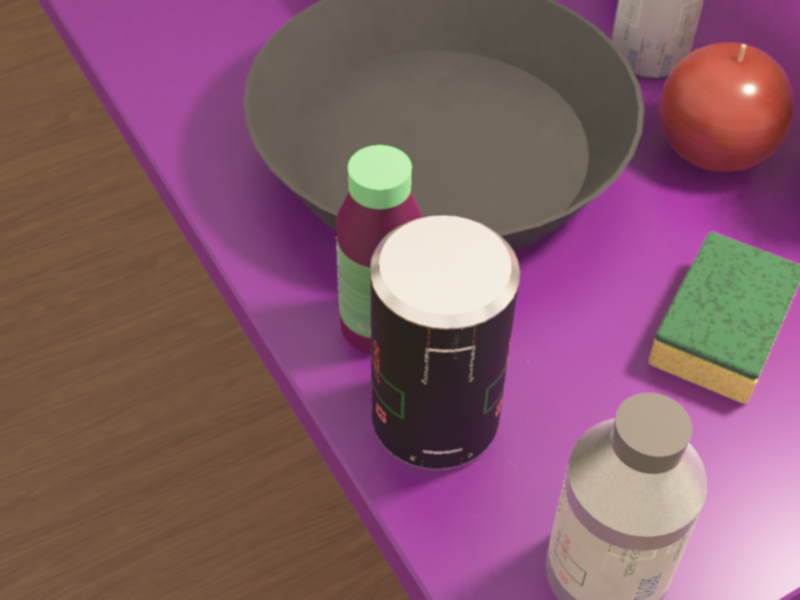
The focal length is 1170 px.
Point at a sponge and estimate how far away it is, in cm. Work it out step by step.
Location: (726, 317)
Edge pixels: (677, 294), (776, 336)
Size in the image = √((776 - 677)² + (336 - 294)²) = 108 px
Physical size ≈ 5.5 cm
Depth = focal length × physical size / size in the image = 1170 × 5.5 / 108 = 59.6 cm
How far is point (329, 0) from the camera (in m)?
0.766
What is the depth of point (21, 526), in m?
1.374
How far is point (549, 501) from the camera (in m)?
0.581
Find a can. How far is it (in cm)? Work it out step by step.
Location: (440, 339)
Edge pixels: (371, 343), (510, 343)
Size in the image = 510 - 371 = 139 px
Physical size ≈ 6.4 cm
Depth = focal length × physical size / size in the image = 1170 × 6.4 / 139 = 53.9 cm
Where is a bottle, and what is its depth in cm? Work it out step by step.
Location: (627, 504)
Edge pixels: (563, 486), (697, 517)
Size in the image = √((697 - 563)² + (517 - 486)²) = 138 px
Physical size ≈ 5.6 cm
Depth = focal length × physical size / size in the image = 1170 × 5.6 / 138 = 47.5 cm
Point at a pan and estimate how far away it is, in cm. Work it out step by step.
Location: (450, 102)
Edge pixels: (247, 125), (641, 125)
Size in the image = 641 - 247 = 394 px
Physical size ≈ 23.2 cm
Depth = focal length × physical size / size in the image = 1170 × 23.2 / 394 = 68.9 cm
